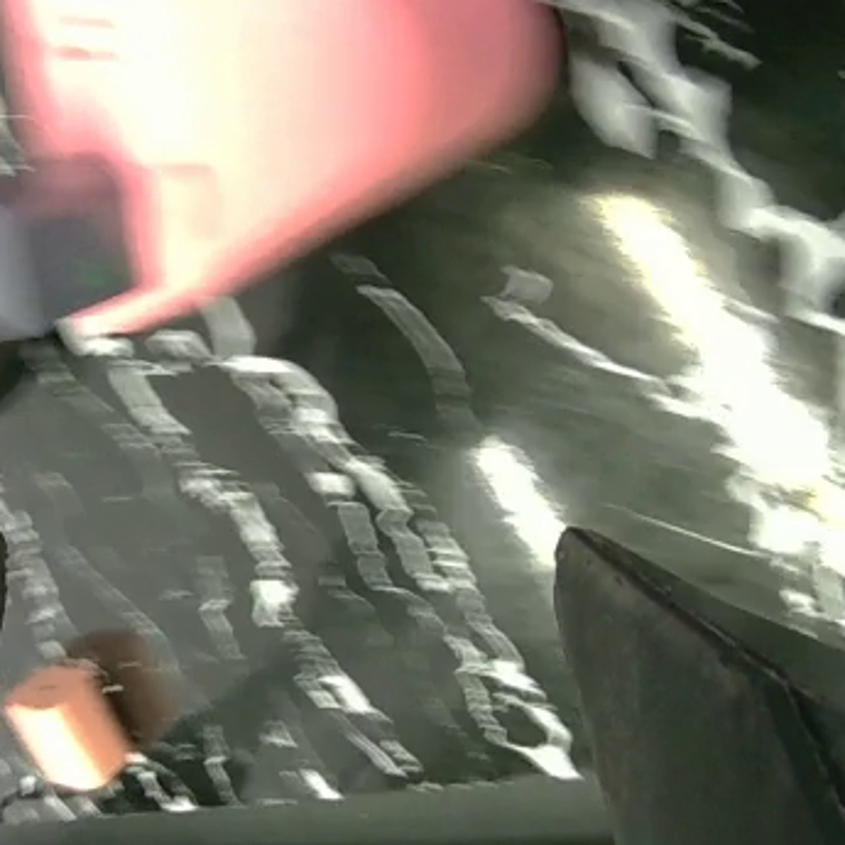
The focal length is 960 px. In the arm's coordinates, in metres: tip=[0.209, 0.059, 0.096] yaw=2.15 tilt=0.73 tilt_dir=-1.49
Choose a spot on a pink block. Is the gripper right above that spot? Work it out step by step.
Pink block: pixel (270, 23)
Where the gripper would land: (526, 347)
Offset right in the picture ≈ -0.030 m
Offset up in the picture ≈ 0.069 m
Picture right, in the arm's axes = (cos(yaw), sin(yaw)) = (cos(2.15), sin(2.15)) = (-0.547, 0.837)
Picture up, in the arm's axes = (-sin(yaw), cos(yaw)) = (-0.837, -0.547)
Move = offset right × picture right + offset up × picture up = -0.030 × (-0.547, 0.837) + 0.069 × (-0.837, -0.547) = (-0.041, -0.063) m
Goal = tip + move = (0.209, 0.059) + (-0.041, -0.063) = (0.168, -0.004) m
Distance to move = √((-0.041)² + (-0.063)²) = 0.075 m
Lined up (within 0.02 m)? 0.075 ≥ 0.02, so no
